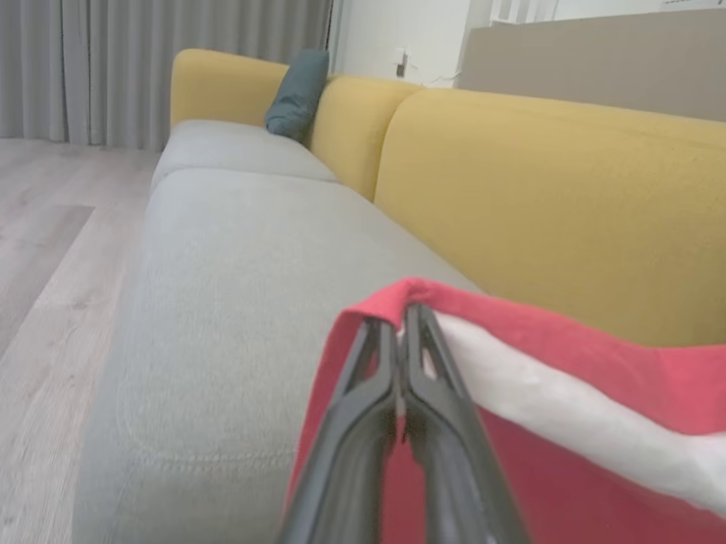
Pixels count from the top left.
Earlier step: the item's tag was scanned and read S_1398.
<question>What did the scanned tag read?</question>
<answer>S_1398</answer>
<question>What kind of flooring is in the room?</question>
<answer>The floor is light, wood-look planking.</answer>
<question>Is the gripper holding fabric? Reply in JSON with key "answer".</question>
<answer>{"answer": "yes"}</answer>
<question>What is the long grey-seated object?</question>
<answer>It is a sofa.</answer>
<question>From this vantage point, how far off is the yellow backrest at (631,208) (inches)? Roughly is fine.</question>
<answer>about 24 inches</answer>
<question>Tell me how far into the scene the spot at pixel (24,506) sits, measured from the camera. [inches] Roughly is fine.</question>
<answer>about 27 inches</answer>
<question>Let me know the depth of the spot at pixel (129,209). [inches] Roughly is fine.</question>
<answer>about 82 inches</answer>
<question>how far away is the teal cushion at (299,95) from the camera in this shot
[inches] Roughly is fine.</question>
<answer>about 86 inches</answer>
